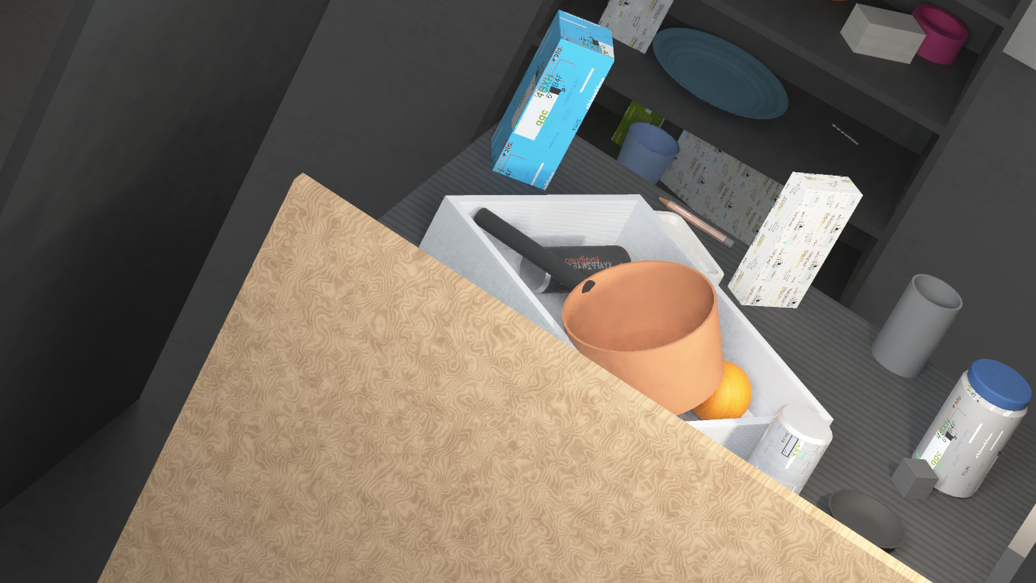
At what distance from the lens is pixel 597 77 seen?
4.30 meters

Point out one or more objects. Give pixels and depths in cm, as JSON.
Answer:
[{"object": "pot", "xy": [636, 321], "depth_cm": 410.4}, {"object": "jar", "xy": [974, 426], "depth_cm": 416.1}]

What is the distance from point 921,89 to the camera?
5740 millimetres

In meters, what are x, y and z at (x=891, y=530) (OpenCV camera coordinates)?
(0.415, 0.266, 4.084)

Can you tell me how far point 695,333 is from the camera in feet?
12.93

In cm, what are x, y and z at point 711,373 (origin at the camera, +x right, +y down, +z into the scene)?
(21.1, 8.9, 399.3)

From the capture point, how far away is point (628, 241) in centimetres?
431.5

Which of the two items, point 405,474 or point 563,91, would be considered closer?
point 405,474

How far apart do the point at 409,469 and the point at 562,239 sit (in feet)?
1.80

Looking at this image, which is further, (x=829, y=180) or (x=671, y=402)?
(x=829, y=180)

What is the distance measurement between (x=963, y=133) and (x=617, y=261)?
262.9 centimetres

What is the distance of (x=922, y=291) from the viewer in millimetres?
4408

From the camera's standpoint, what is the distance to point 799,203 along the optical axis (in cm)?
429.2

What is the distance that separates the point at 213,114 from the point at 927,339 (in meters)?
0.90

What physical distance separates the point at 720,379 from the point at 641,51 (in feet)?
6.39

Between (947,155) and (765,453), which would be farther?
(947,155)

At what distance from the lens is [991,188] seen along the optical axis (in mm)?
6599

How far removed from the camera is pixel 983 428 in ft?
13.65
